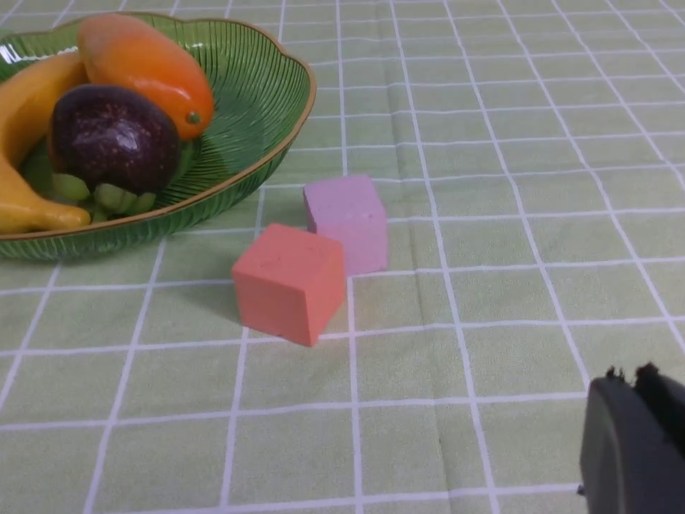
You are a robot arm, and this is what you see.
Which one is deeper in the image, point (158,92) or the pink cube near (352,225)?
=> point (158,92)
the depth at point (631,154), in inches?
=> 15.0 in
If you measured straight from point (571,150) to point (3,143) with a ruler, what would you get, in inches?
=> 12.8 in
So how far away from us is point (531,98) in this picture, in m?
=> 0.437 m
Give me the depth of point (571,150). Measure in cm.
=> 38.7 cm
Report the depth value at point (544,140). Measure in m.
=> 0.397 m
